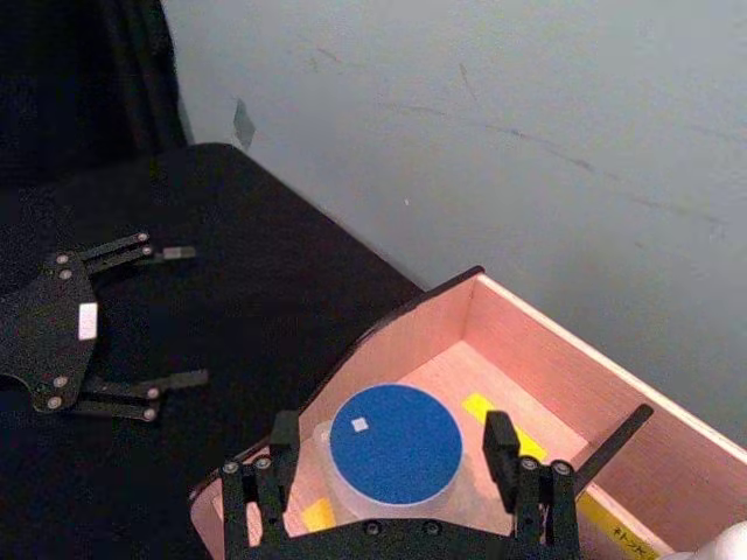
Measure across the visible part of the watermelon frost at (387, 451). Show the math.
Physical size ≈ 5.0 cm
Edges: (330, 452), (462, 450)
Size in the image = √((462 − 330)² + (452 − 450)²) = 132 px
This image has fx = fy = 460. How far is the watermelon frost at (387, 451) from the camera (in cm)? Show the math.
Distance from the camera = focal length × physical size ÷ size in the image = 460 × 5.0 ÷ 132 = 17.4 cm
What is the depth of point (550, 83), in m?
0.280
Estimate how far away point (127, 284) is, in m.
0.457
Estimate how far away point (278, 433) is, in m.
0.147
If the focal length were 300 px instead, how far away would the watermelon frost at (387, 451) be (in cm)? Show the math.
Distance from the camera = focal length × physical size ÷ size in the image = 300 × 5.0 ÷ 132 = 11.4 cm
